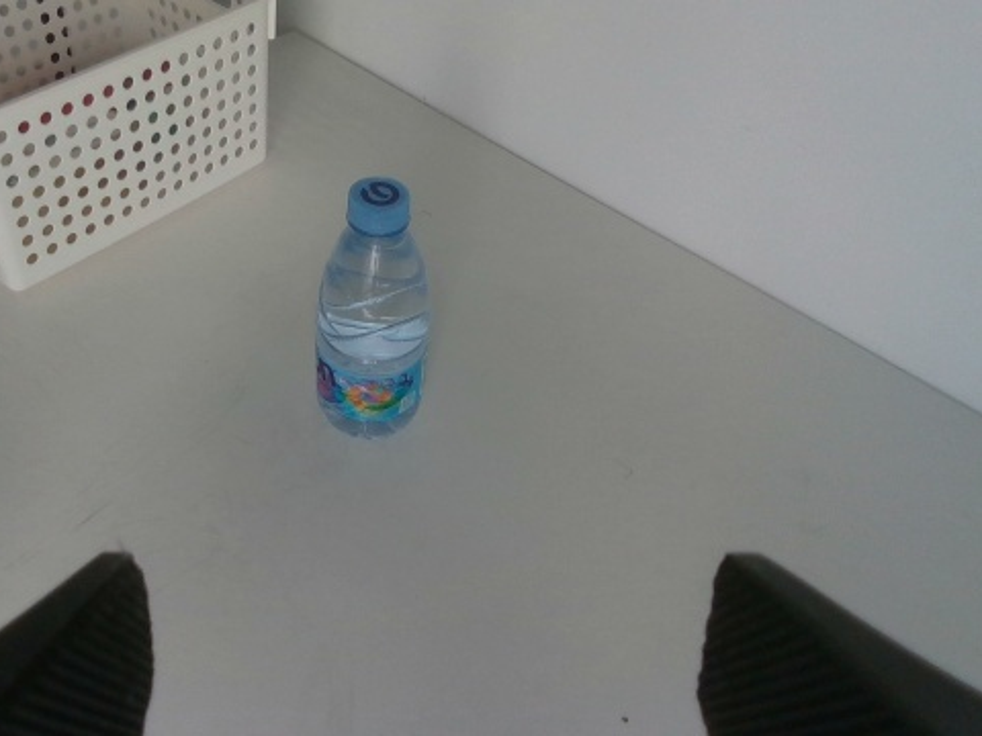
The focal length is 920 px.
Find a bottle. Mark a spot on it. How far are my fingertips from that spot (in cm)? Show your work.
Where the fingertips would meet: at (426, 621), depth ≈ 11.9 cm
Bottle: at (371, 346), depth ≈ 48.3 cm
Ahead = object depth − fingertip depth = 48.3 − 11.9 = 36.4 cm
Right of the fingertips ≈ -0.6 cm
Down from the fingertips ≈ -4.6 cm
Total distance = √(ahead² + right² + down²) = √(36.4² + (-0.6)² + (-4.6)²) = 36.7 cm
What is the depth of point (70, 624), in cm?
9.5
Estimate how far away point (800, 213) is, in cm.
61.6
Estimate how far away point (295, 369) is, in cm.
59.7
